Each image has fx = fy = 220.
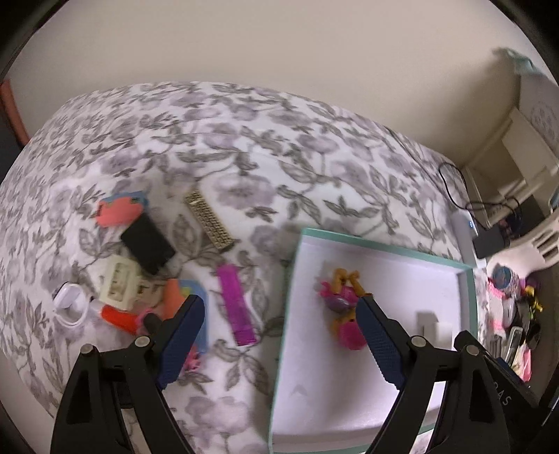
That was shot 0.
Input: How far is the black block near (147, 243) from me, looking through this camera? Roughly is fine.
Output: Depth: 187 millimetres.
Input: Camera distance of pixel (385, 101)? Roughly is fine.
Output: Its depth is about 366 millimetres.
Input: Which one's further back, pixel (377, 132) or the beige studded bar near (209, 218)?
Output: Pixel (377, 132) is more distant.
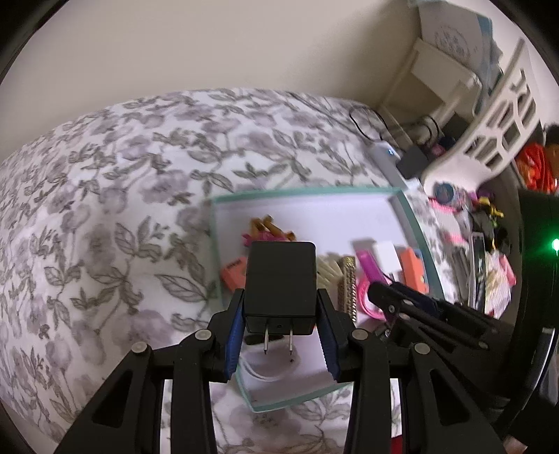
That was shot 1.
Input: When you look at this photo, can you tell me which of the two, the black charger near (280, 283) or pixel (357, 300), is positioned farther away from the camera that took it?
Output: Pixel (357, 300) is the farther one.
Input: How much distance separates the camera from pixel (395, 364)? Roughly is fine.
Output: Close to 64 millimetres.
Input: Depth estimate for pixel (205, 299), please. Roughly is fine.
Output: 218 millimetres, roughly.
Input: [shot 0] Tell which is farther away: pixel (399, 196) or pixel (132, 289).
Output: Pixel (399, 196).
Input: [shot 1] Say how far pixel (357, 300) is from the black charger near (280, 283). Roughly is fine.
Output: ~151 millimetres
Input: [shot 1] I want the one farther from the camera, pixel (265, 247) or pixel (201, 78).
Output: The farther one is pixel (201, 78).
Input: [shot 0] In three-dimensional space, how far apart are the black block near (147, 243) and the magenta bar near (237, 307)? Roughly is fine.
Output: I'd say 112 millimetres.
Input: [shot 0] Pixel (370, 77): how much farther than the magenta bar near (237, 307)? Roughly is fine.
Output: By about 133 millimetres.
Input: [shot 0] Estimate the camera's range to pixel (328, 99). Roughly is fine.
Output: About 392 millimetres.
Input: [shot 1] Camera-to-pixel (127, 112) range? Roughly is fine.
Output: 320 millimetres, roughly.
